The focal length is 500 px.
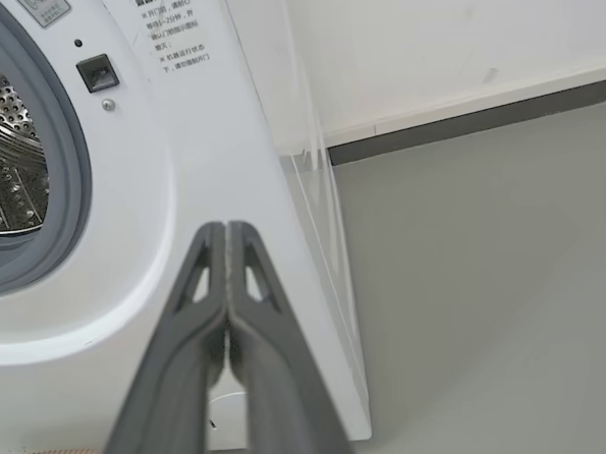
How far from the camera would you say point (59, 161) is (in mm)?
344

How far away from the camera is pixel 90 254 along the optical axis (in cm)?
41.2

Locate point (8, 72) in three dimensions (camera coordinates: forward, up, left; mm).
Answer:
(301, 102, 193)

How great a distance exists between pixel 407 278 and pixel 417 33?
1.365 ft

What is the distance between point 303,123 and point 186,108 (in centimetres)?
26.8

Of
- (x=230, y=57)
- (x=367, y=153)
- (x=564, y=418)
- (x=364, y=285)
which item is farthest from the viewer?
(x=367, y=153)

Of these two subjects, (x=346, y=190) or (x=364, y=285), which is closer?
(x=364, y=285)

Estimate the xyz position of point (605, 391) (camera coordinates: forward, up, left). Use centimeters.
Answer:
(57.8, -17.1, -31.1)

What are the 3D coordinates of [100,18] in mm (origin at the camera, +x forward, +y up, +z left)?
(286, 127, 123)

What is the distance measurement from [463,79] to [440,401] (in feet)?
1.87

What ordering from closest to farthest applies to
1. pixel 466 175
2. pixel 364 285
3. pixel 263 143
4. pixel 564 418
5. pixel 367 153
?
pixel 263 143 → pixel 564 418 → pixel 364 285 → pixel 466 175 → pixel 367 153

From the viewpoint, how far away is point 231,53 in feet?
0.94

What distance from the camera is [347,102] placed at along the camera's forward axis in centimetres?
95.1

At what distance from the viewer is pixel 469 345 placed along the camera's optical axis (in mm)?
658

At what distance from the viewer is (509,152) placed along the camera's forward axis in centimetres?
92.6

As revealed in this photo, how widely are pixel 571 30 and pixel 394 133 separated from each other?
0.32 metres

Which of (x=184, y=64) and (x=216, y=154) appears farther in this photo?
(x=216, y=154)

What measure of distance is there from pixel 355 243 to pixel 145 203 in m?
0.52

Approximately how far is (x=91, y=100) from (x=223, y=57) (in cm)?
10.4

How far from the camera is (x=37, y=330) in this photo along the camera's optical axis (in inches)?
18.53

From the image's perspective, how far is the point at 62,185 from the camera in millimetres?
357

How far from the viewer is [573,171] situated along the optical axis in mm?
848
